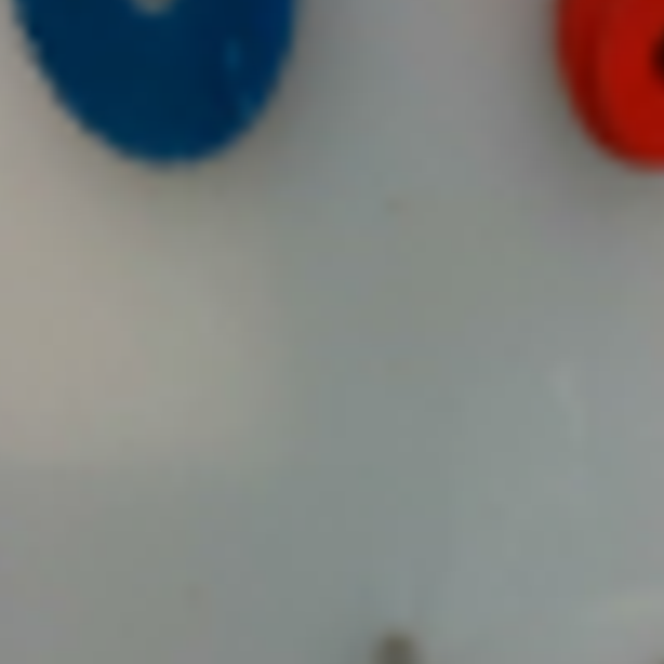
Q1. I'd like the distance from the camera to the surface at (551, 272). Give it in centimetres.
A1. 26.3

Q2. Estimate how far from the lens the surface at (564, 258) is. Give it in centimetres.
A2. 26.2

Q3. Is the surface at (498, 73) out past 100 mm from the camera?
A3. yes

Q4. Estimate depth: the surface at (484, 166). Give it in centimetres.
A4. 25.3

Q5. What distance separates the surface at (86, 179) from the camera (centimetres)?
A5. 24.5

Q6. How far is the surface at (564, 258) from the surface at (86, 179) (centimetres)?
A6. 12.6

